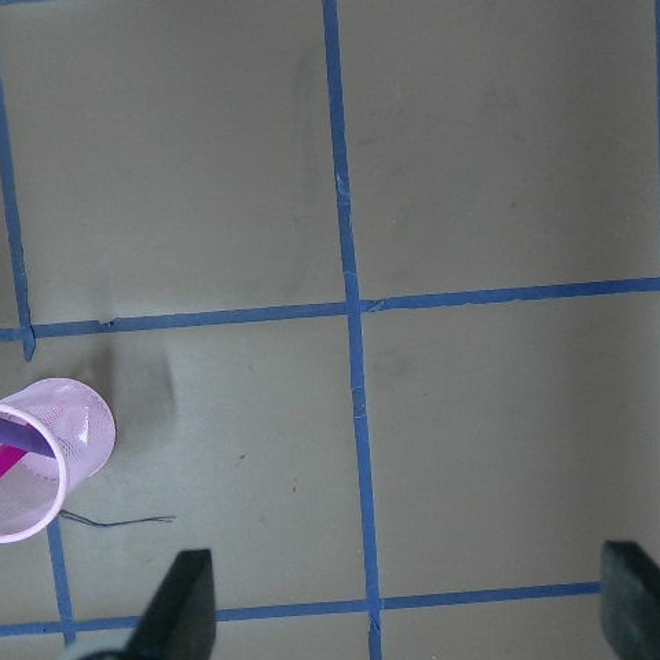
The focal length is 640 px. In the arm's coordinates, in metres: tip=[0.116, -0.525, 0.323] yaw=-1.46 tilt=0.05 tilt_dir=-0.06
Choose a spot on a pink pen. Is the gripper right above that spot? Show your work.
Pink pen: pixel (3, 459)
Spot straight below the gripper: (370, 378)
Gap right in the image ~ -0.241 m
Gap up in the image ~ -0.037 m
Image right, in the arm's axes = (cos(yaw), sin(yaw)) = (cos(-1.46), sin(-1.46)) = (0.111, -0.994)
Image up, in the arm's axes = (-sin(yaw), cos(yaw)) = (0.994, 0.111)
Move = gap right * image right + gap up * image up = -0.241 * (0.111, -0.994) + (-0.037) * (0.994, 0.111) = (-0.064, 0.235) m
Target = tip + move = (0.116, -0.525) + (-0.064, 0.235) = (0.052, -0.290) m
Distance to move = sqrt((-0.064)**2 + 0.235**2) = 0.244 m
Lined up (within 0.02 m)? 0.244 >= 0.02, so no
